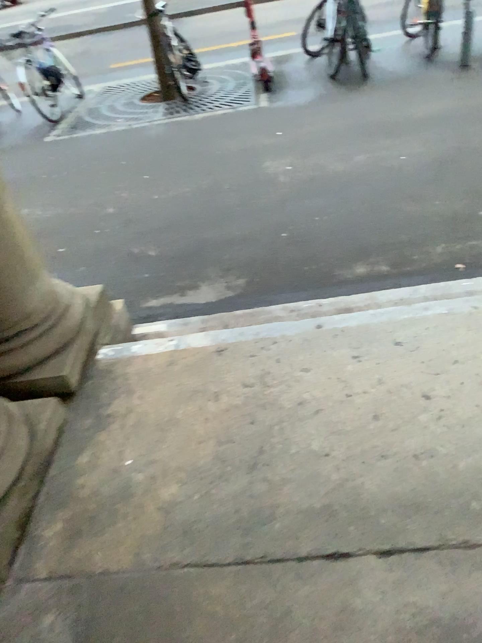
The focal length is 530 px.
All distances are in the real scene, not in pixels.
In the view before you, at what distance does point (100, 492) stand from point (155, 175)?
121 inches

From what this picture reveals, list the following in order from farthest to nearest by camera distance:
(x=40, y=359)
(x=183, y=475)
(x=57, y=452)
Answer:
(x=40, y=359) → (x=57, y=452) → (x=183, y=475)

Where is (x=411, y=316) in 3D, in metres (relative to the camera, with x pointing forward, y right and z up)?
(1.94, 0.63, -0.01)

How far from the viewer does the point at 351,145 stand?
3.99 metres

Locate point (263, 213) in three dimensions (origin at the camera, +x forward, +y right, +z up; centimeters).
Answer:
(332, 15, 63)

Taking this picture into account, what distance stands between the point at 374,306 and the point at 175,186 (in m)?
2.25

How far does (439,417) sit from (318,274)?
1213 millimetres

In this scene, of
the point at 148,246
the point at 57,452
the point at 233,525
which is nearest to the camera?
the point at 233,525

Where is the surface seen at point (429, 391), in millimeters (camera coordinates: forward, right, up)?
(1634, 583, -238)

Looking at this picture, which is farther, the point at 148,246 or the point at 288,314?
the point at 148,246

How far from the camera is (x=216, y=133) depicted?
15.7ft

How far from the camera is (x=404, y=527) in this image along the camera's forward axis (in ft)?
4.28

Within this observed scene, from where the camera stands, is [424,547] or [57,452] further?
[57,452]

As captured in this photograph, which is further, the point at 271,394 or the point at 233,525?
the point at 271,394

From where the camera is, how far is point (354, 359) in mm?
1819

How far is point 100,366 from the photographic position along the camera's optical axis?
6.72 ft

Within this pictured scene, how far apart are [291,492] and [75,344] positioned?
106 cm

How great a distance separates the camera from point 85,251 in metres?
3.28

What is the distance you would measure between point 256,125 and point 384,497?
4037mm

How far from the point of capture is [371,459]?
4.85ft

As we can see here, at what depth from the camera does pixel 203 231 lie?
128 inches

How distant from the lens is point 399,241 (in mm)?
2768

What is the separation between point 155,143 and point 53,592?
421 centimetres
